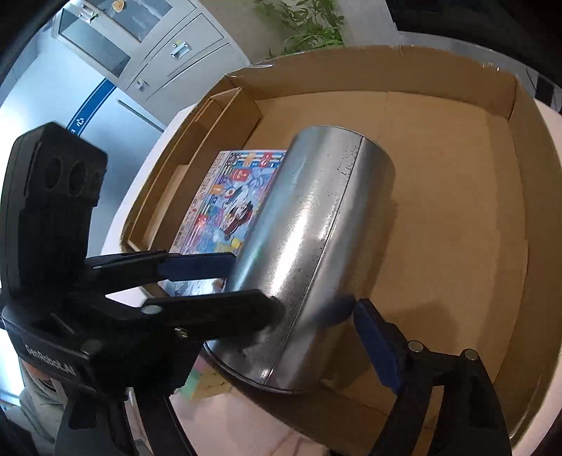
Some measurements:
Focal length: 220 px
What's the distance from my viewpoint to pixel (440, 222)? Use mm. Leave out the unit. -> 143
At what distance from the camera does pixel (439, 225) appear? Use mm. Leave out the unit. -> 143
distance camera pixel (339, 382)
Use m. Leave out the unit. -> 0.145
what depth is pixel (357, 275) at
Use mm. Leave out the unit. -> 110
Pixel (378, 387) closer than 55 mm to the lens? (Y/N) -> N
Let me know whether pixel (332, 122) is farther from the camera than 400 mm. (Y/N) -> N
